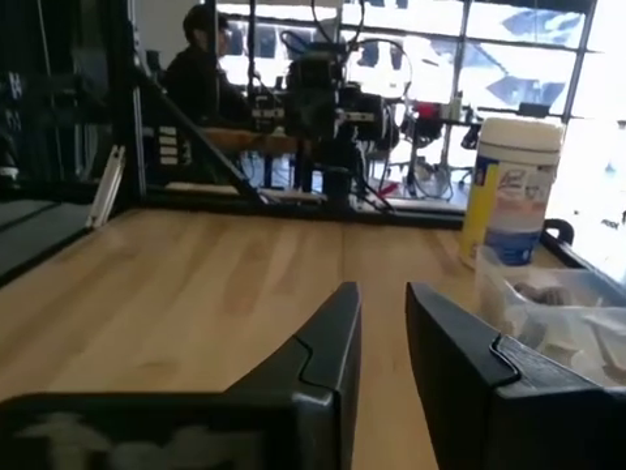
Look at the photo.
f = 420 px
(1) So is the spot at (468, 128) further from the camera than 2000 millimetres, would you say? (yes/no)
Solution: yes
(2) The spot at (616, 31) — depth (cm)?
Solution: around 389.0 centimetres
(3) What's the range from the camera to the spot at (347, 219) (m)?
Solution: around 0.764 metres
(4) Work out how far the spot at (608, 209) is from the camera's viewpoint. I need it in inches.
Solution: around 158.8 inches
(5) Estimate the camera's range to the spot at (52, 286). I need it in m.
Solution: around 0.493 metres
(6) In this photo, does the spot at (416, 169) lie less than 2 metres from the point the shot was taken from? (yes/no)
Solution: no
